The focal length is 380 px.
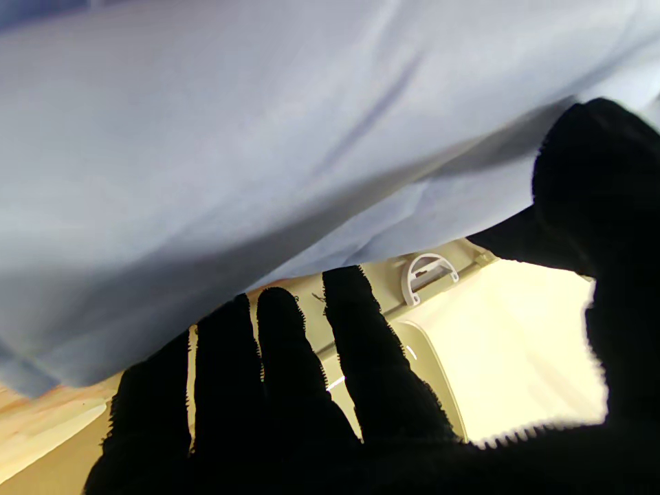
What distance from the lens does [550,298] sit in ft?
2.139

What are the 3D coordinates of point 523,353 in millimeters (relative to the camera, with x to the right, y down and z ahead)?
(304, 167, 612)

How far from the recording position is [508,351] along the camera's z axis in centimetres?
61.0

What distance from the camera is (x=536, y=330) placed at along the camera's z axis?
629mm

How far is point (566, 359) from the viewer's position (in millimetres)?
622

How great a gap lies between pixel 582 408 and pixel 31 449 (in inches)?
28.40

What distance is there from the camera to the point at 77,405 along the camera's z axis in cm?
31.0

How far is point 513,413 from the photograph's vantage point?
1.900 ft

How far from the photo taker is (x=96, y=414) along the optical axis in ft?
1.193

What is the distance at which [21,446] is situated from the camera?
32.3cm

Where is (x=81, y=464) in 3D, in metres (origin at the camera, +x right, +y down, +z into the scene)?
(-0.235, 0.205, 0.338)

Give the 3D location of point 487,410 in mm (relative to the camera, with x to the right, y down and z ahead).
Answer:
(230, 241, 569)

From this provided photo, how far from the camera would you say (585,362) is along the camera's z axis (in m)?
0.626
